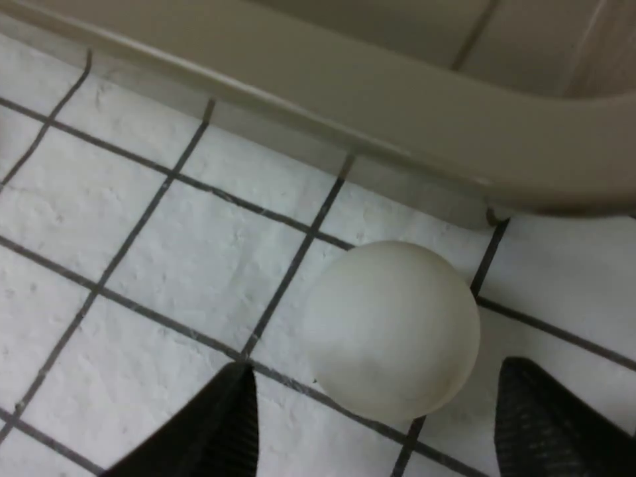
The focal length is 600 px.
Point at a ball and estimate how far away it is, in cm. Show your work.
Location: (390, 307)
Opposite edges: (363, 246), (419, 415)
Apparent span = sqrt((419 - 363)^2 + (415 - 246)^2) = 178 px
Physical span: about 3.8 cm
Distance from the camera = focal length * physical span / apparent span = 600 * 3.8 / 178 = 12.8 cm
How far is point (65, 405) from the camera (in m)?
0.157
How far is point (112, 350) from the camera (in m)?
0.161
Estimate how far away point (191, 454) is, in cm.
8.3
